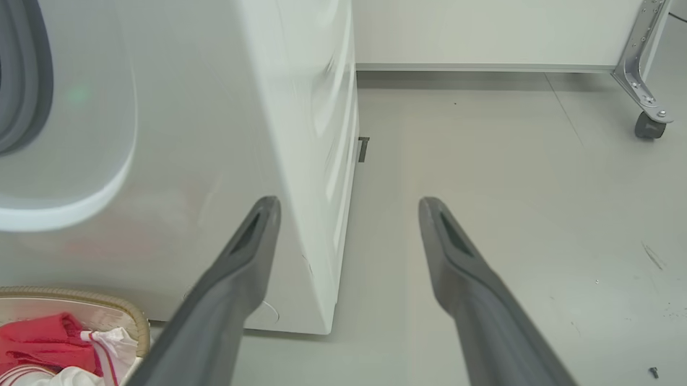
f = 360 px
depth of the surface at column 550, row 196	25.3 in
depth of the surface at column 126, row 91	9.2 in
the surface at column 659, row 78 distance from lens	35.6 in
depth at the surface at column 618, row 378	16.5 in
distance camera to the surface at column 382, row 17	30.5 in
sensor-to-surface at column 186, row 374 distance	2.3 in
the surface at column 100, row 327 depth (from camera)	15.7 in
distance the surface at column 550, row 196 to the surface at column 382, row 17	19.7 in
